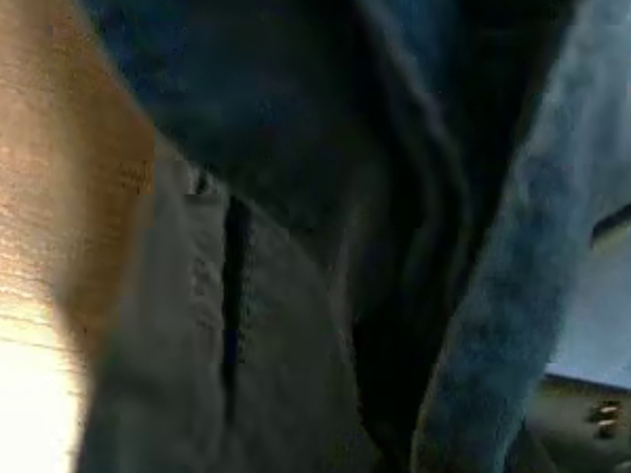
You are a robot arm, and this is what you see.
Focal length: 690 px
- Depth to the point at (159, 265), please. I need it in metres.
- 0.262 m.
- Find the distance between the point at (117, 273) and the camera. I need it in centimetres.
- 26.3 cm.
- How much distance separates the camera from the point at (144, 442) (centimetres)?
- 26.5 cm.
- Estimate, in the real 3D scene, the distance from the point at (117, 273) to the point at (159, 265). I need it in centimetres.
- 1.4 cm.
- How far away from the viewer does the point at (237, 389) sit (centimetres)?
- 25.2 cm.
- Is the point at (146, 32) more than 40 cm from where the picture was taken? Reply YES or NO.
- NO.
